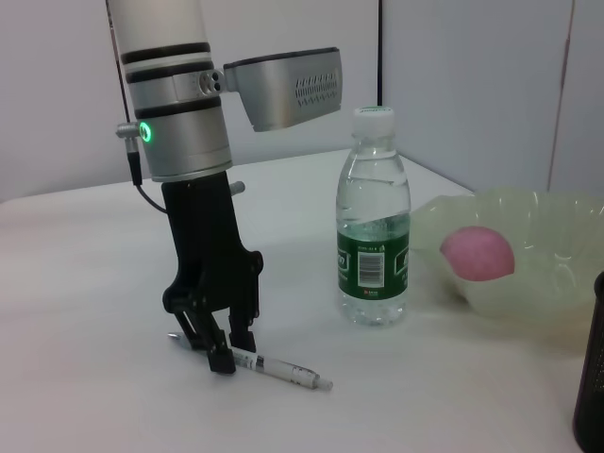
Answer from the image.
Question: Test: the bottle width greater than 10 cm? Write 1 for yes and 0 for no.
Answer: 0

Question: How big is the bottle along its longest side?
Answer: Roughly 18.2 cm

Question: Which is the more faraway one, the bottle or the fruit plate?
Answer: The fruit plate

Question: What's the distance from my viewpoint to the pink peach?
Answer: Roughly 49.4 cm

